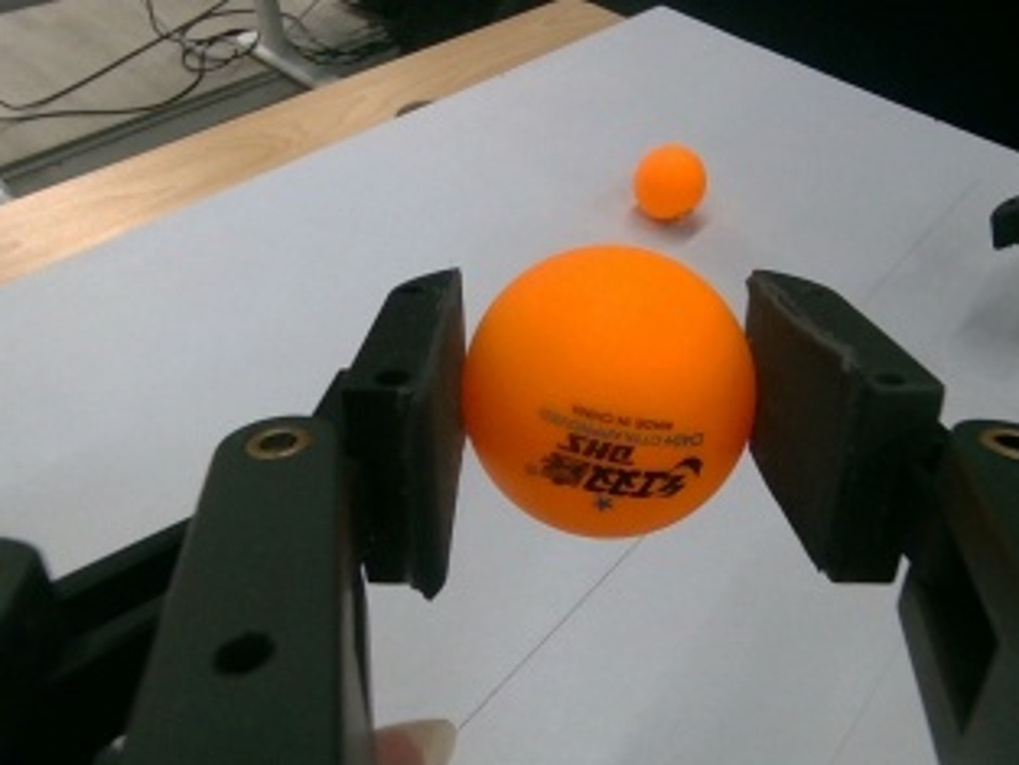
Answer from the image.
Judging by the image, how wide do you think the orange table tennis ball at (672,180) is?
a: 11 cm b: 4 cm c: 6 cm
b
